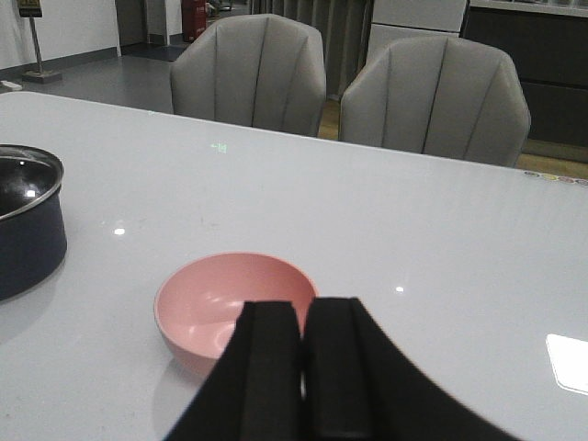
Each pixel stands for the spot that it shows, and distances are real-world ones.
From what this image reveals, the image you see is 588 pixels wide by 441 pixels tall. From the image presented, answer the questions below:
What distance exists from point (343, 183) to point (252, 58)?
82.3cm

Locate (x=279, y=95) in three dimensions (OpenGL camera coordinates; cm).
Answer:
(-3.7, 34.8, -137.5)

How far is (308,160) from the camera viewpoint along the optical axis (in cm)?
79.8

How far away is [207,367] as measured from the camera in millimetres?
315

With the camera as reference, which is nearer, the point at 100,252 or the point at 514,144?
the point at 100,252

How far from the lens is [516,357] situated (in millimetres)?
414

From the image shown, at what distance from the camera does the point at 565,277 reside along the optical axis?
0.532 metres

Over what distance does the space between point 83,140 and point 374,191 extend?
522 millimetres

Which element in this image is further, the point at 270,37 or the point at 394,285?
the point at 270,37

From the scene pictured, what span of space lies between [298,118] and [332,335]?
4.137ft

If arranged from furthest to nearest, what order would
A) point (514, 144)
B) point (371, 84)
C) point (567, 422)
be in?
1. point (371, 84)
2. point (514, 144)
3. point (567, 422)

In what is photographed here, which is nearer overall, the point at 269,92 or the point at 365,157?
the point at 365,157

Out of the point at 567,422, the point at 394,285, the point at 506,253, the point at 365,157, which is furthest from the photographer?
the point at 365,157

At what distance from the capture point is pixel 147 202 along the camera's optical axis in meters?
0.625

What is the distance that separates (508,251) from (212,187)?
0.415 m

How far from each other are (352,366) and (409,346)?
355 mm

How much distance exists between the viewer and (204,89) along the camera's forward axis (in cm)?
139.4

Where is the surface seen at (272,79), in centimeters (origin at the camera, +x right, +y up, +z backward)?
(-5.9, 39.7, -138.2)

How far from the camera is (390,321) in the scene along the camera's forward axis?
445mm

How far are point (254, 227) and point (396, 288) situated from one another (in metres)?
0.198

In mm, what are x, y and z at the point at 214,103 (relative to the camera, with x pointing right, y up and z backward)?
(-244, 335, -1428)

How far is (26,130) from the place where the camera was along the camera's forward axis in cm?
84.2

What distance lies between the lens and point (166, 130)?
0.884 m
